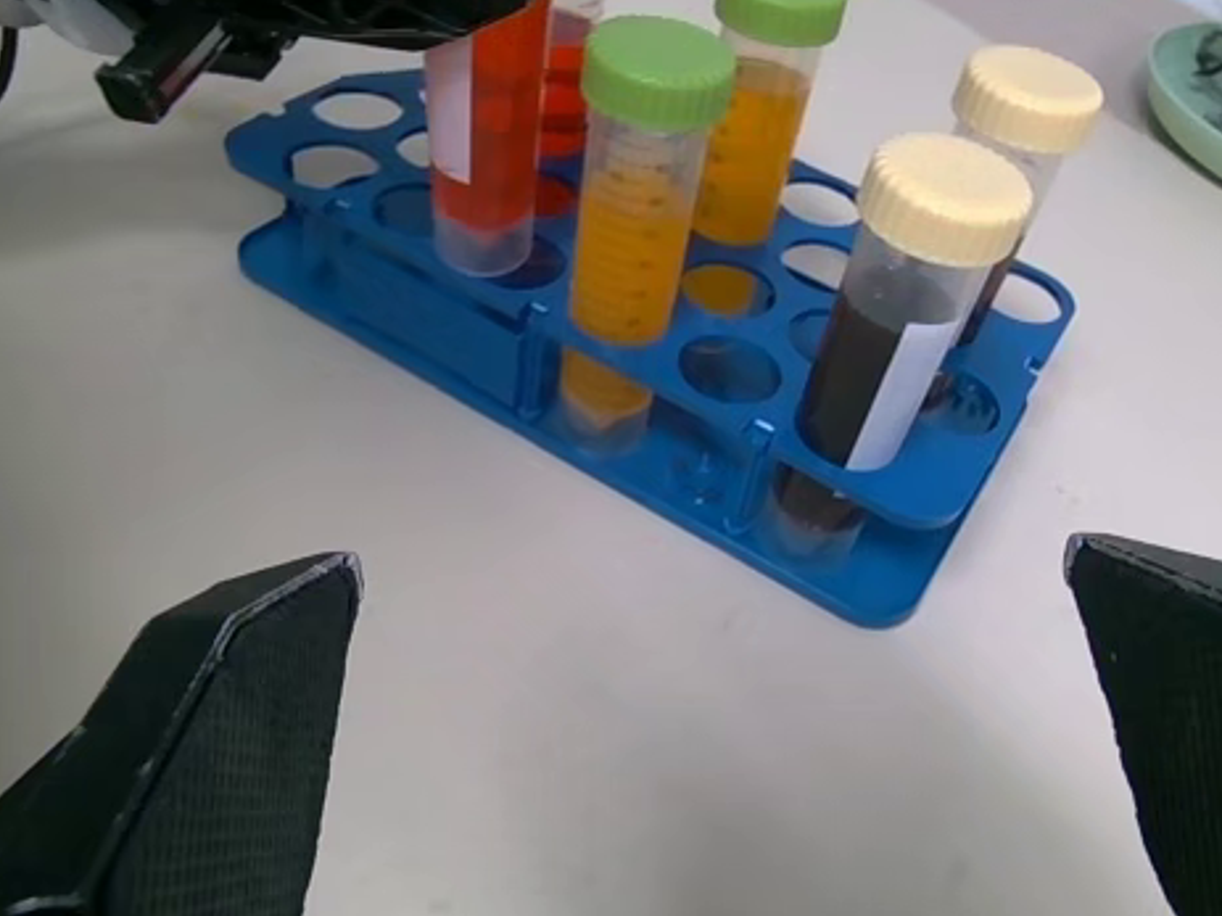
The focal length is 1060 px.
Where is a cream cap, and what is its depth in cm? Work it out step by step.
Pixel: (943, 199)
Edge pixels: (865, 174), (1023, 226)
Apparent size = sqrt((1023 - 865)^2 + (226 - 174)^2) = 166 px
Real size: about 3.3 cm
Depth = focal length * real size / apparent size = 1060 * 3.3 / 166 = 21.1 cm
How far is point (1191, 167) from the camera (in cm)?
50.1
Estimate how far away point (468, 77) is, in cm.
24.6
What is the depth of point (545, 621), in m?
0.27
